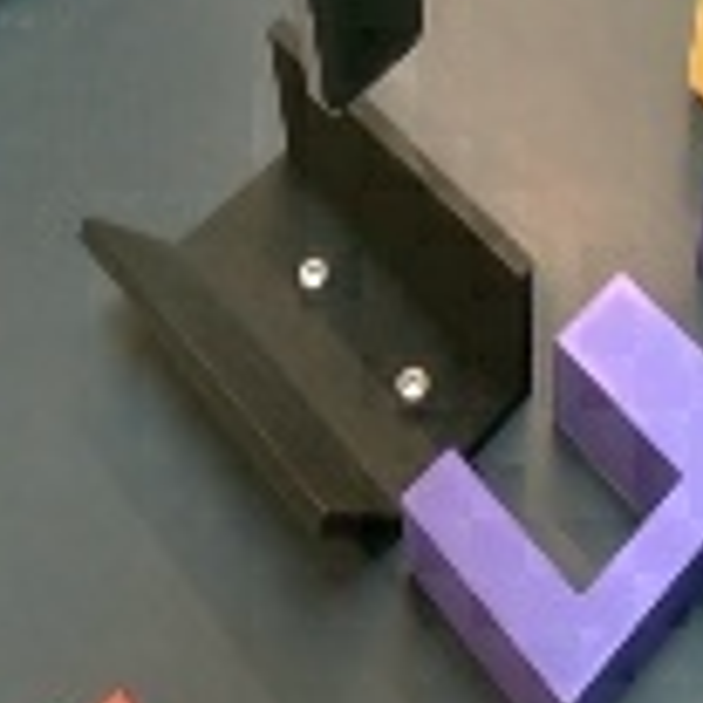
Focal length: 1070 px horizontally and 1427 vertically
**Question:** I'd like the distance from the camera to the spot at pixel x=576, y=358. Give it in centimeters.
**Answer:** Roughly 31.8 cm.

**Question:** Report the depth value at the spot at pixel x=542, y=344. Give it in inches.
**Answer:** Roughly 14.1 in.

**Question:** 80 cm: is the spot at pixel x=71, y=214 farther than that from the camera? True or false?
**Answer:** False.

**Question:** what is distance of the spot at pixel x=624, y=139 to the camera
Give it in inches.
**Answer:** Roughly 15.8 in.

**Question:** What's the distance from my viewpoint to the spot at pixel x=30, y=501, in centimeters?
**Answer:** Roughly 35.4 cm.

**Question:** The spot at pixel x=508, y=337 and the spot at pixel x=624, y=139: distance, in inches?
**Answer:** Roughly 4.2 in.

